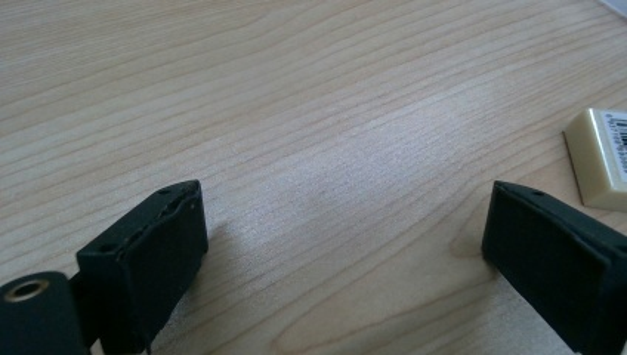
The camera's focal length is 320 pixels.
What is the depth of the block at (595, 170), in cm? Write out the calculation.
Actual span ~ 3.4 cm
Endpoints: (595, 108), (595, 207)
Span in pixels = 207 - 108 = 99 px
Depth = focal length * actual span / span in pixels = 320 * 3.4 / 99 = 11.0 cm
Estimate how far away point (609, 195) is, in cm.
9.9
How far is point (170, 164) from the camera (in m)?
0.114
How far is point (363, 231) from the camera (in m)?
0.103
